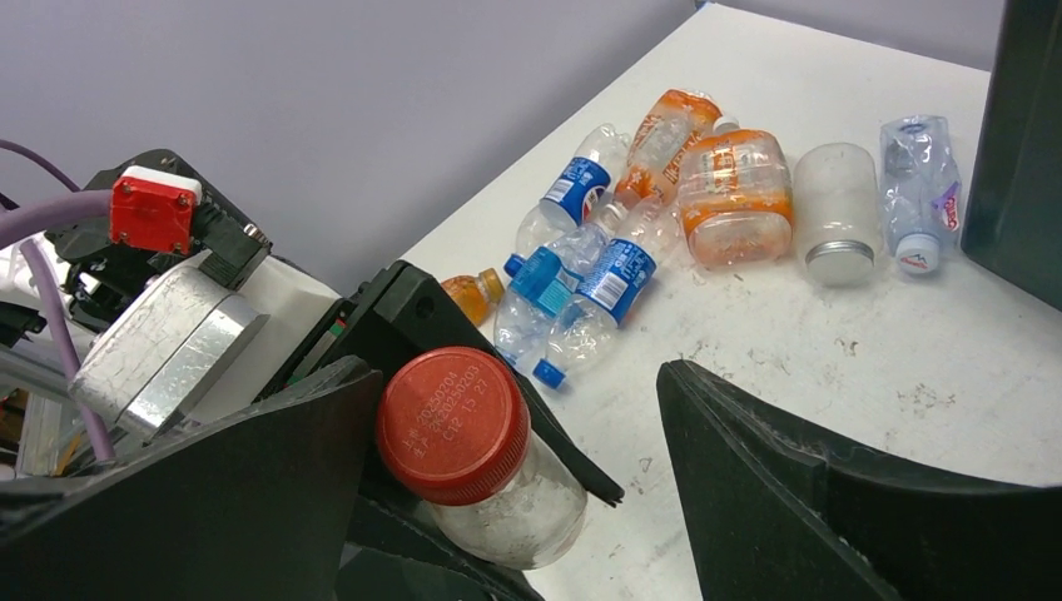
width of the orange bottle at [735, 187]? Close to 10.7 cm.
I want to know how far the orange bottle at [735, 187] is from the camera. 54.2 cm or so.
